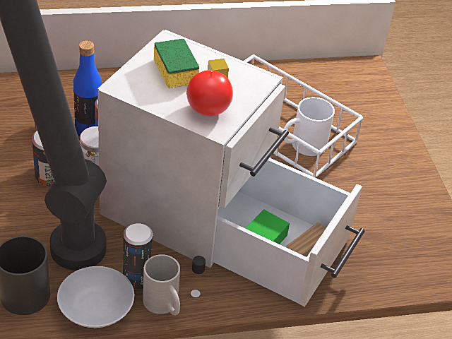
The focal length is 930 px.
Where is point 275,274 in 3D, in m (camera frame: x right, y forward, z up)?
(0.093, 1.730, -0.196)

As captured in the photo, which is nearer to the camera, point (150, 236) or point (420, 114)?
point (150, 236)

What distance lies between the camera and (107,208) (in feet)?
6.082

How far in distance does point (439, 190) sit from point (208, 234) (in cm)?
57.0

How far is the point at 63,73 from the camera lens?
2.194m

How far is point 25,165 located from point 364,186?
72.7 centimetres

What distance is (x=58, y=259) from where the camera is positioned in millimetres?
1757

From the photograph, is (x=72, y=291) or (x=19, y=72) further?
(x=72, y=291)

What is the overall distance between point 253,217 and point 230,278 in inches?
6.38

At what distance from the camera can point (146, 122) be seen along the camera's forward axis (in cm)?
164.2

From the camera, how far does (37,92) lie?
1514 mm

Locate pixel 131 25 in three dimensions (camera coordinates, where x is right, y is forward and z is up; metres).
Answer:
(-0.220, 2.166, 0.336)

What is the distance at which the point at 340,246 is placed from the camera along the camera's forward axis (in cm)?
182.3

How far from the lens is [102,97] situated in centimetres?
166.0

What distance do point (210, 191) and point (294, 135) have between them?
0.377 m

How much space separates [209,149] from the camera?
5.253 feet

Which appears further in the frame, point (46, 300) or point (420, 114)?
point (420, 114)
